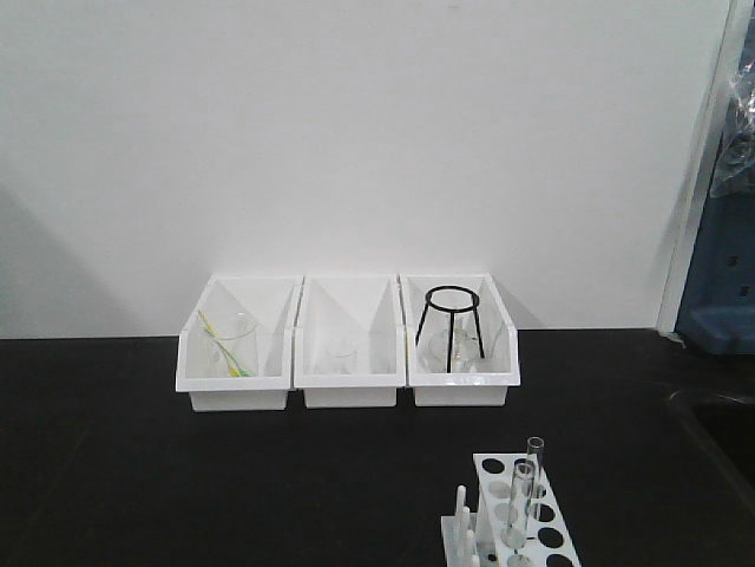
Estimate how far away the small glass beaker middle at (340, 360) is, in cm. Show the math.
Actual span: about 5.1 cm
Edge pixels: (325, 360), (356, 360)
Apparent span = 356 - 325 = 31 px
Focal length: about 580 px
Distance = focal length * actual span / apparent span = 580 * 5.1 / 31 = 95.4 cm
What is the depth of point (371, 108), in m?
0.867
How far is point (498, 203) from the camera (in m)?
0.933
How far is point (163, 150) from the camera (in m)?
0.888
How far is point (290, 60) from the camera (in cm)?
83.8
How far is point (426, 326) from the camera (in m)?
1.001
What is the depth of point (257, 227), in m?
0.937
